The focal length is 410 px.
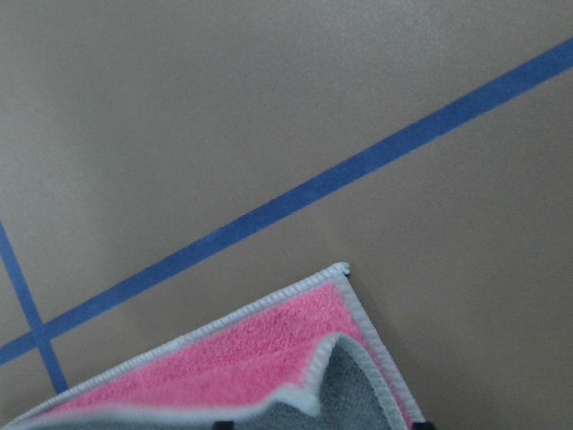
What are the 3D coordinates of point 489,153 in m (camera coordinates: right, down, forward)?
(0.082, -0.024, 0.167)

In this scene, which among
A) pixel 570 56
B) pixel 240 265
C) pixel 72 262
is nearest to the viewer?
pixel 570 56

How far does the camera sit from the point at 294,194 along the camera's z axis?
0.628 ft

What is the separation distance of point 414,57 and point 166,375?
0.19 meters

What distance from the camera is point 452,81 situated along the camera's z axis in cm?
17.0

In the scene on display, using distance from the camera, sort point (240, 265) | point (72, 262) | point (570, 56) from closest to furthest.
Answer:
point (570, 56), point (240, 265), point (72, 262)

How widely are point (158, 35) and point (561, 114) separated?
0.19 meters

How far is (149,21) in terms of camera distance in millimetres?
212

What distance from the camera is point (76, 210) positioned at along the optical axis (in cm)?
22.9

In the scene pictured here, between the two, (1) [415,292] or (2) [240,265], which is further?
(2) [240,265]

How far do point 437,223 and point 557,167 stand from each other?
49mm

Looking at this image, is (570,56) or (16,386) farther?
(16,386)

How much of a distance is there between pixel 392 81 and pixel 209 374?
0.16 metres

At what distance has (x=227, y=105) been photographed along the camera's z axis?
20.0 cm

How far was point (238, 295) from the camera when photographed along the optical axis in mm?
201

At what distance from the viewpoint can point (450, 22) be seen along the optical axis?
170 mm

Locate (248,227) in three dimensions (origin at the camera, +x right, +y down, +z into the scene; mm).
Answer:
(-18, 7, 199)

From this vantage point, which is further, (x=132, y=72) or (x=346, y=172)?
(x=132, y=72)

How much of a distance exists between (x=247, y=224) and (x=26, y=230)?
0.14m

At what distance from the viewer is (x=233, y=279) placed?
7.93 inches

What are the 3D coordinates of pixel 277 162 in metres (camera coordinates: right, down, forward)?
(-0.004, -0.024, 0.193)

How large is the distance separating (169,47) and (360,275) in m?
0.15

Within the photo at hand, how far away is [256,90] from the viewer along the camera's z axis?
0.20 m
